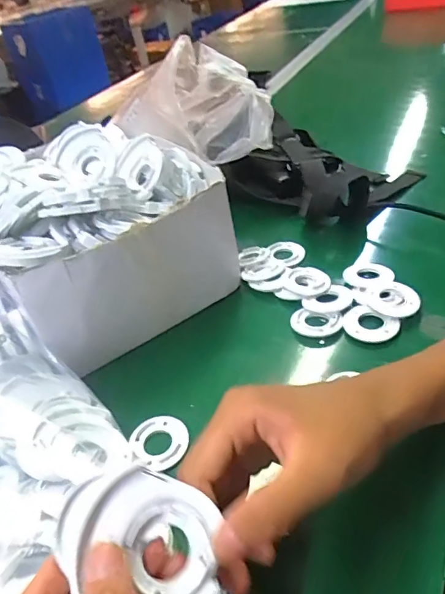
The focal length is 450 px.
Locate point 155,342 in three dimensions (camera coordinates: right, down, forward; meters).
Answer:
(-0.061, 0.041, 0.410)

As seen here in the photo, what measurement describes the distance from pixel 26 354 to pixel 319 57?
1142mm

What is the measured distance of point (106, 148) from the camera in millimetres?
436

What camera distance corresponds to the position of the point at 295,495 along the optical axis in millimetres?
193

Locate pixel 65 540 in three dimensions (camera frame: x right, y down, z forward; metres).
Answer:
(-0.062, 0.095, 0.178)

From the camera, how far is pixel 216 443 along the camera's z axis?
0.713ft

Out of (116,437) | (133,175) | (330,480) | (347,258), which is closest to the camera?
(330,480)

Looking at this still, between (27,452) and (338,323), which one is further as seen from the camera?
(338,323)

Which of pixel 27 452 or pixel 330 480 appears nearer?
pixel 330 480

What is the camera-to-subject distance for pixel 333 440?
0.204 m

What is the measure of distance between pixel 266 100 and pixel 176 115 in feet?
0.325

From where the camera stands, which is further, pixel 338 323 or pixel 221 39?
pixel 221 39

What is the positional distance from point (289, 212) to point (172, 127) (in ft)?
0.544

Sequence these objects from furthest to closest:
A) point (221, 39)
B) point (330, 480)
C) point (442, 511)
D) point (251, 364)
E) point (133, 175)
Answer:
point (221, 39)
point (133, 175)
point (251, 364)
point (442, 511)
point (330, 480)

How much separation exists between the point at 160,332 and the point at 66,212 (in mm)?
135

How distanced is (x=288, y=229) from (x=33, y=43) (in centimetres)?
247.9

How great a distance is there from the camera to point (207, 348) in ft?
1.315

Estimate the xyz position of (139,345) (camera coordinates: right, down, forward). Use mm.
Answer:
(-74, 43, 407)

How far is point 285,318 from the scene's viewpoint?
0.411 m

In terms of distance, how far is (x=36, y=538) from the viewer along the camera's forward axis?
0.808 ft

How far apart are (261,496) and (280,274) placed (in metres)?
0.281

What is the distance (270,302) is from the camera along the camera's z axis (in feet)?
1.415

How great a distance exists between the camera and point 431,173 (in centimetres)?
59.4
